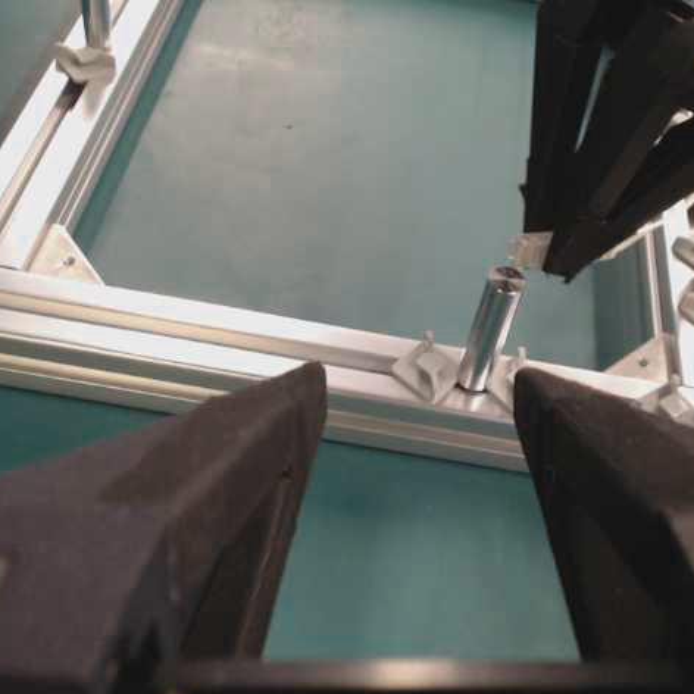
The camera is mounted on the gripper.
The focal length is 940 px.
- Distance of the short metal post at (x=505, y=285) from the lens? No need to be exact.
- It's 11 inches away.
